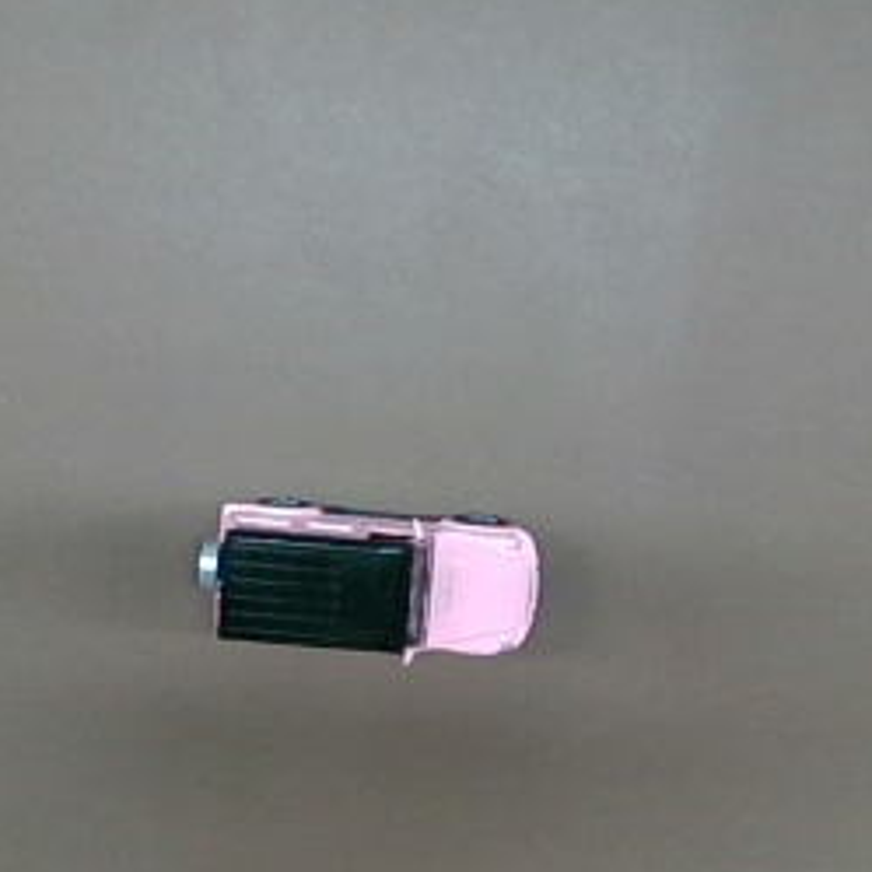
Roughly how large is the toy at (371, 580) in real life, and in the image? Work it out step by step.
Actual size ≈ 13.1 cm
Edges: (197, 565), (536, 596)
Size in the image = √((536 - 197)² + (596 - 565)²) = 340 px
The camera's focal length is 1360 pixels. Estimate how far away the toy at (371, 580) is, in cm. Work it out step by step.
Depth = focal length · actual size / size in the image = 1360 · 13.1 / 340 = 52.4 cm
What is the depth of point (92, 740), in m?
0.560
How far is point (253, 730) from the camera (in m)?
0.560
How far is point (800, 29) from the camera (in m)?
0.535
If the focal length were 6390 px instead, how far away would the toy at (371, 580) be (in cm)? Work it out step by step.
Depth = focal length · actual size / size in the image = 6390 · 13.1 / 340 = 246.2 cm
